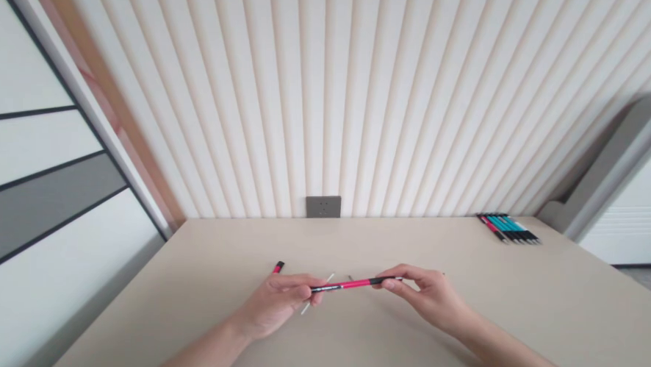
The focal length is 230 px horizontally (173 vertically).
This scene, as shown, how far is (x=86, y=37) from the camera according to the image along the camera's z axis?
1.123 feet

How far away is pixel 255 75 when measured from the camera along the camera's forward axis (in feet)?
3.178

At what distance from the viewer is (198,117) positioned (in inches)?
43.10

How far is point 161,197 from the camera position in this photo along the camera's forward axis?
0.548 m

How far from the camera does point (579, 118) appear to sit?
1.567 feet

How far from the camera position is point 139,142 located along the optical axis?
1.514ft

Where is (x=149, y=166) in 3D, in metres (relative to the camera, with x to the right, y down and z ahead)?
(-0.375, -0.050, 0.495)

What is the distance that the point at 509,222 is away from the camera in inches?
23.96

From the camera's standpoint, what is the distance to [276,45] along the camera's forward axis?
909 millimetres

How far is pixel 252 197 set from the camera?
4.522ft

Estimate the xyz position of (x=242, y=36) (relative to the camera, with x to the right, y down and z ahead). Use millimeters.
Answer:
(-319, -753, 888)

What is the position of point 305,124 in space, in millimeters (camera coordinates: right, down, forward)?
(-38, -151, 451)
